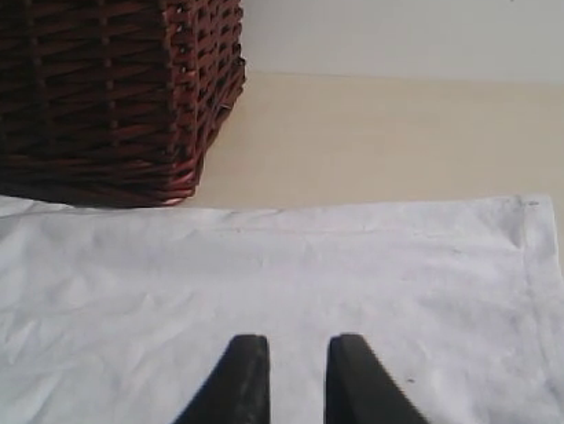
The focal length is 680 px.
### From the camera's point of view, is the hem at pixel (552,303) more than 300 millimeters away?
yep

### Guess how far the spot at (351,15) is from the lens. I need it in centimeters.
62.2 centimeters

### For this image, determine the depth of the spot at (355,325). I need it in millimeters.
370 millimeters

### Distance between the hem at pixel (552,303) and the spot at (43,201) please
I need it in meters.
0.325 meters

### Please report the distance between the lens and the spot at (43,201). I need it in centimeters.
45.5 centimeters

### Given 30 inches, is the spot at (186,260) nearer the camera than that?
yep

